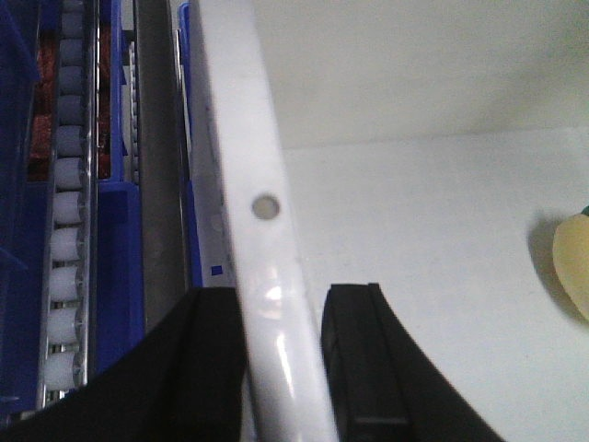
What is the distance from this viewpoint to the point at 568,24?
271 mm

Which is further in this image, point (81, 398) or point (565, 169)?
point (565, 169)

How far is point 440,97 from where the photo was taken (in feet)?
1.044

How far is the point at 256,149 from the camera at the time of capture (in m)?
0.100

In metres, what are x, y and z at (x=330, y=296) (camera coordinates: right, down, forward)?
(0.011, 0.021, 0.100)

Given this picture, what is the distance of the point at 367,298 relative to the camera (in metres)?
0.099

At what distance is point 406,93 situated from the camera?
304 millimetres

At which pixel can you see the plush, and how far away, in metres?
(572,267), 0.317 metres

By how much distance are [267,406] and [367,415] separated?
20 millimetres

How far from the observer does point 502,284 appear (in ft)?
1.094

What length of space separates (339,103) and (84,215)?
270 millimetres

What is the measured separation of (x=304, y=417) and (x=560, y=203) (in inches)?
14.44

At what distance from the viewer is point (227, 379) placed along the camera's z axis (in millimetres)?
81

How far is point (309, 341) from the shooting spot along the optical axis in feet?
0.284

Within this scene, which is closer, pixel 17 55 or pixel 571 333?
pixel 571 333

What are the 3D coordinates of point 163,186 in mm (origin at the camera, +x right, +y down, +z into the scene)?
(-112, -14, 431)

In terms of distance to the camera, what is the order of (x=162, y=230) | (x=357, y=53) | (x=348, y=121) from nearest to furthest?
(x=357, y=53)
(x=348, y=121)
(x=162, y=230)
